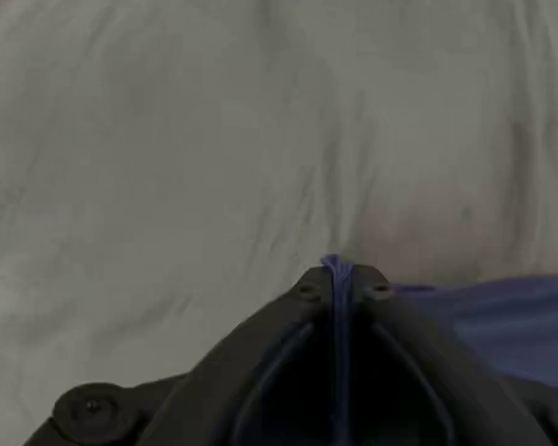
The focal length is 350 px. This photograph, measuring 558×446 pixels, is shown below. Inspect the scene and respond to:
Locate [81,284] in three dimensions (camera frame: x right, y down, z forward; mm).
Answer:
(-74, 27, 120)

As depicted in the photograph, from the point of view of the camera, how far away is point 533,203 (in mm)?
125

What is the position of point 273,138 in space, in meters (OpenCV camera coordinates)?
(-0.003, -0.032, 0.132)

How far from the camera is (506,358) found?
0.396ft

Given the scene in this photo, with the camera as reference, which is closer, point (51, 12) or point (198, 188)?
point (198, 188)

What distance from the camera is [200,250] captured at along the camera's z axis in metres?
0.123

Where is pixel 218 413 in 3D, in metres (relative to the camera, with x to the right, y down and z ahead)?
(-0.012, 0.035, 0.058)

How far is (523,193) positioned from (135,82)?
0.177 metres

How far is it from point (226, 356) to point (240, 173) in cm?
7.1

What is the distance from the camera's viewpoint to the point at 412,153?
130 millimetres

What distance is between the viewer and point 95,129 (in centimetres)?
13.3

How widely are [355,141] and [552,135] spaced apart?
0.342ft

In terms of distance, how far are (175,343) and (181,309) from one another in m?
0.012

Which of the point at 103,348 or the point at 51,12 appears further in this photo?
the point at 51,12

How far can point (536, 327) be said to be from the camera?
0.394 feet

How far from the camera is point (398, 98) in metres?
0.135

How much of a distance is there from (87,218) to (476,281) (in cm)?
14.9

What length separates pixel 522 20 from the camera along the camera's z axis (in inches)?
5.82

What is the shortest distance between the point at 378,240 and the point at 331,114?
0.053 m

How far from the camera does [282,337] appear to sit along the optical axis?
82mm
